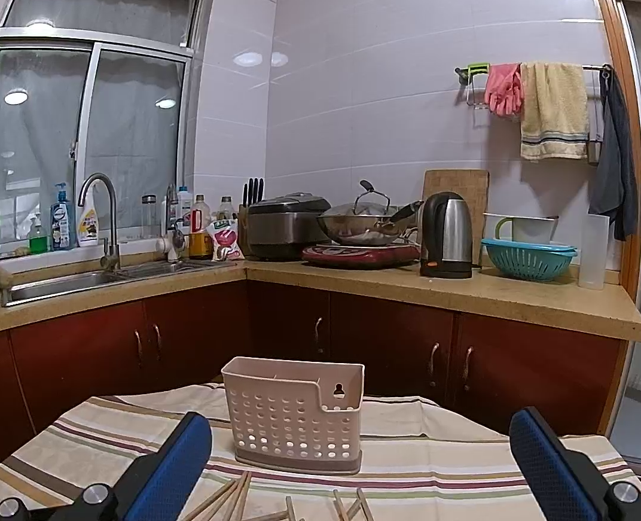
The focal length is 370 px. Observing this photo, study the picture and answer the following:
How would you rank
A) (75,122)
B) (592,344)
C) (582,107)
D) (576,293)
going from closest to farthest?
(592,344), (576,293), (582,107), (75,122)

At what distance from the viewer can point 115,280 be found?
3.230 ft

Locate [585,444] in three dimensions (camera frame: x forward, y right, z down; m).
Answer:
(0.424, 0.428, 0.287)

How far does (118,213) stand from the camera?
59.93 inches

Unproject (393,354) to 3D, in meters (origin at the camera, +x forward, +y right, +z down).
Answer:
(0.857, 0.176, 0.227)

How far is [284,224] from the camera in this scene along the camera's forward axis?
1.29 metres

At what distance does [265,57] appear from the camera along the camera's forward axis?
74.05 inches

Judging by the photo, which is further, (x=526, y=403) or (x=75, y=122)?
(x=75, y=122)

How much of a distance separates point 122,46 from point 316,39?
975 millimetres

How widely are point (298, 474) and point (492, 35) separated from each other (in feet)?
4.98

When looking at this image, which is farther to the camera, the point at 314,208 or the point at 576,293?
the point at 314,208

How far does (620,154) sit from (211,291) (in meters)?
1.34

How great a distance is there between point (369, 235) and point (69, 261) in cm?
115.4

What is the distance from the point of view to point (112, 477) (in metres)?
0.40

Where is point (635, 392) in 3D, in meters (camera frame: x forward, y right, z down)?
(1.003, 1.277, 0.490)

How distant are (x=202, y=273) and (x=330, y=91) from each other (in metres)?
1.10

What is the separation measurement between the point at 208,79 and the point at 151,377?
1432mm

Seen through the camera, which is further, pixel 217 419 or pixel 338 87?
pixel 338 87

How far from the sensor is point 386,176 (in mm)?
1478

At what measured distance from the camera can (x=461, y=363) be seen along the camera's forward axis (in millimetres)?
739

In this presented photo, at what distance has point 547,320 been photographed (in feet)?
1.97

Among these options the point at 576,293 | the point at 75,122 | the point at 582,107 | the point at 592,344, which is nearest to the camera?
the point at 592,344

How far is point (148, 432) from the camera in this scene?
525mm
